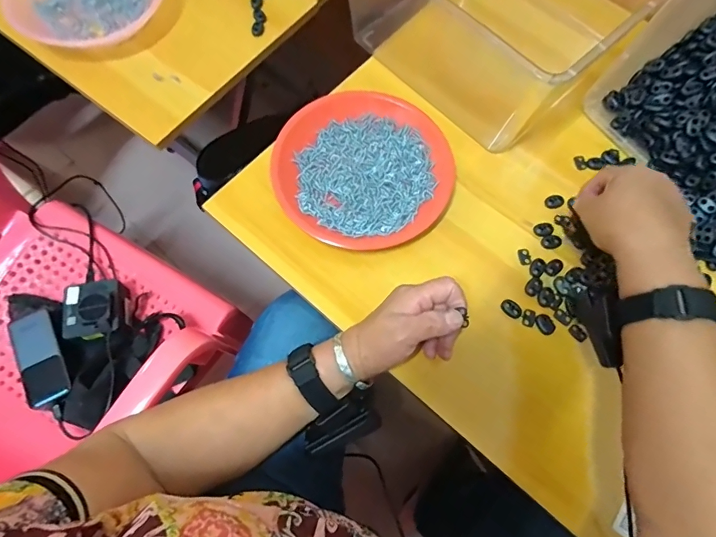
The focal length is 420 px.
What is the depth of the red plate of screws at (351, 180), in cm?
47.6
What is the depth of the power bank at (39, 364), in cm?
56.3
